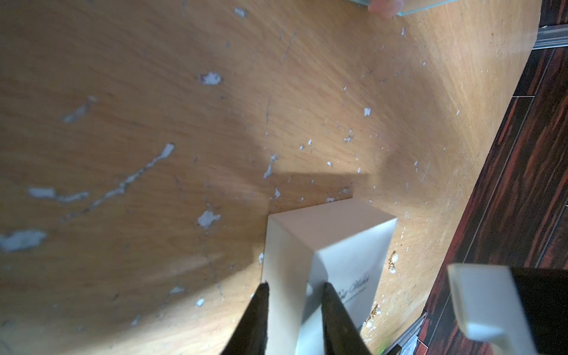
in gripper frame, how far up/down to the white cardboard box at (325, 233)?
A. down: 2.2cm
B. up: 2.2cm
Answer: B
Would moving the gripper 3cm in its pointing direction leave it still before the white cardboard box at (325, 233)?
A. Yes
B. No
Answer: B
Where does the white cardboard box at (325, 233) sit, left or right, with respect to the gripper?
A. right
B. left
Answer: A
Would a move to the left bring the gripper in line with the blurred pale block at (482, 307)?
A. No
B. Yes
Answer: A
